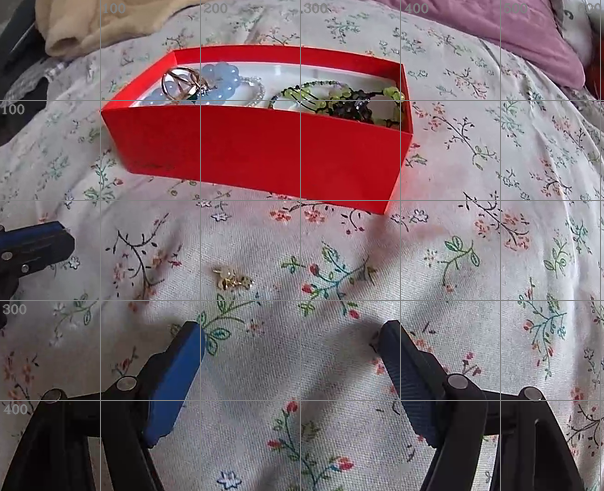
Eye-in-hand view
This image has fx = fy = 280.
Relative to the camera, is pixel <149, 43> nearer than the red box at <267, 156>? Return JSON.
{"answer": false}
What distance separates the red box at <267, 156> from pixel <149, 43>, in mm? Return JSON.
{"answer_mm": 386}
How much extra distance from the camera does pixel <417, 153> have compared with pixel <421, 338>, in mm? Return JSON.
{"answer_mm": 73}
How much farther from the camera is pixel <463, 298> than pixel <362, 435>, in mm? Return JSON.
{"answer_mm": 28}
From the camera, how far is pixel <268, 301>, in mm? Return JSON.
{"answer_mm": 125}
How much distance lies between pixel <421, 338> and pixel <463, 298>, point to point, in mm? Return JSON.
{"answer_mm": 32}
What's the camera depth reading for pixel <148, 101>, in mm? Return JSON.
{"answer_mm": 156}
